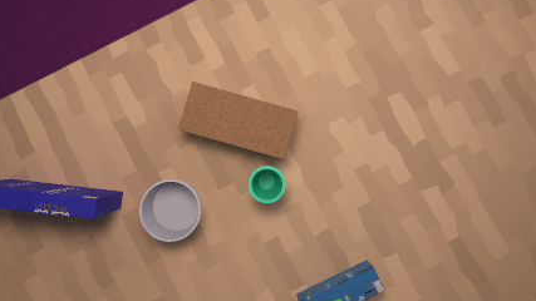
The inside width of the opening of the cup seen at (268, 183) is 40mm.
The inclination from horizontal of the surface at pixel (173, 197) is 0 degrees.
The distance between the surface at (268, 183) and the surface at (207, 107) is 143mm.
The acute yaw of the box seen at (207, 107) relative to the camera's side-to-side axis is 16 degrees.
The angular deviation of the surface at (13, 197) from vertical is 90 degrees.
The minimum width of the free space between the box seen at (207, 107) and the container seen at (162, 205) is 65mm.
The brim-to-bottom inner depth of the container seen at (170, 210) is 48mm.
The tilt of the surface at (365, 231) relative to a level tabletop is 0 degrees.
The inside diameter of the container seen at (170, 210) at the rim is 76mm.
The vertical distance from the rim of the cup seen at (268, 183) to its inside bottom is 65mm.
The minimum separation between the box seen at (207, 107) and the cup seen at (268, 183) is 14mm.
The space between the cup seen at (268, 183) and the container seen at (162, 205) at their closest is 69mm.
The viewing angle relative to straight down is 1 degree.
